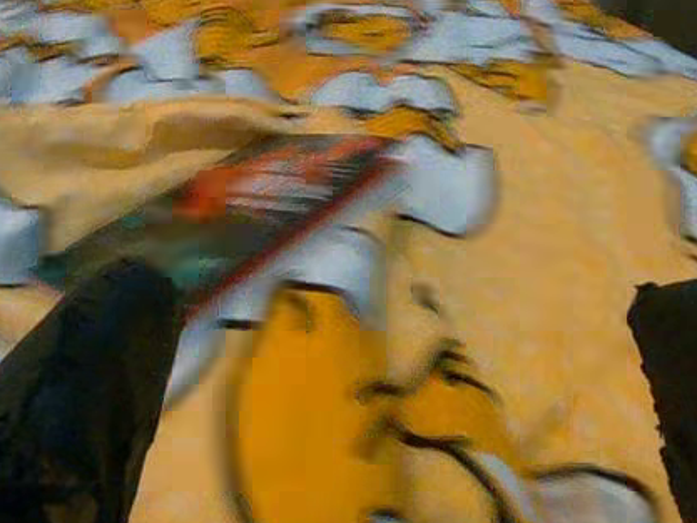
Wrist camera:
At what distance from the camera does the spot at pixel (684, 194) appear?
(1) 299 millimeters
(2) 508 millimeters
2
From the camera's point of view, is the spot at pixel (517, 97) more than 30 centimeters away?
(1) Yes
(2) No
1
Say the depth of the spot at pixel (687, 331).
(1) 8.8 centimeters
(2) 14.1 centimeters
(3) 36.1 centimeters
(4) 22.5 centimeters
1
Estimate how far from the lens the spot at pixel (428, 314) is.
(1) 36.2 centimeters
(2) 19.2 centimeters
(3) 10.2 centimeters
1
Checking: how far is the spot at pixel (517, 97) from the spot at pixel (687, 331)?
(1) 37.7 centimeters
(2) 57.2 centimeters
2
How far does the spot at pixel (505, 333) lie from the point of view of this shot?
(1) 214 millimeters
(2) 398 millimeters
2
